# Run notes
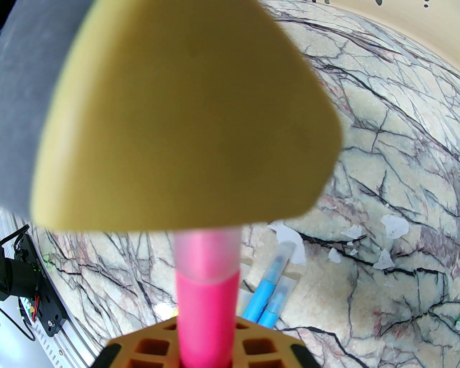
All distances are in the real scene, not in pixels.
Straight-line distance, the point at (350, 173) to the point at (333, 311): 138 mm.
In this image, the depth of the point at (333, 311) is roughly 174 mm.
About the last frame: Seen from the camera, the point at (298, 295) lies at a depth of 193 mm.
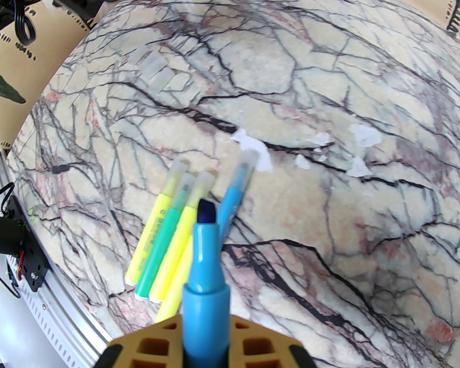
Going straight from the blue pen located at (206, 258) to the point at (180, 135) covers 209 mm.
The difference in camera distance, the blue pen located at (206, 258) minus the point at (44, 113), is -323 mm.
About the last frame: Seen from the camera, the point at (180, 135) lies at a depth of 255 mm.
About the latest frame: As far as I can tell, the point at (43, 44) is 404 mm from the camera.
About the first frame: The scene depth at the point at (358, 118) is 231 mm.
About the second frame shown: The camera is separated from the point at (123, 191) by 261 mm.
